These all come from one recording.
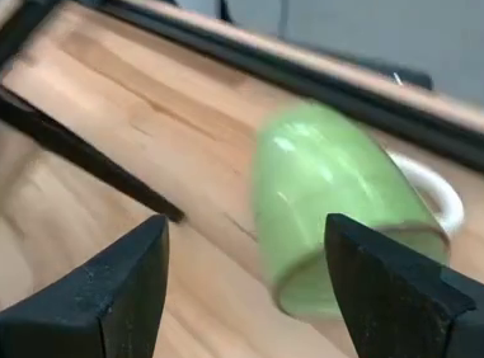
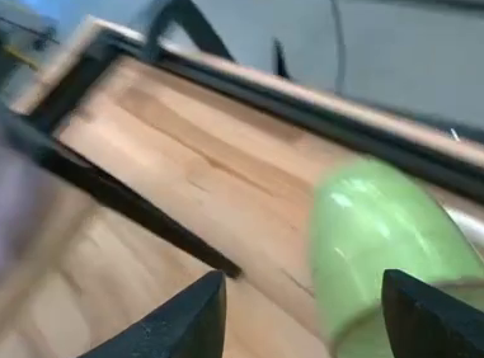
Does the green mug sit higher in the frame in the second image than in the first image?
no
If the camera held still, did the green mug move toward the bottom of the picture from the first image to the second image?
yes
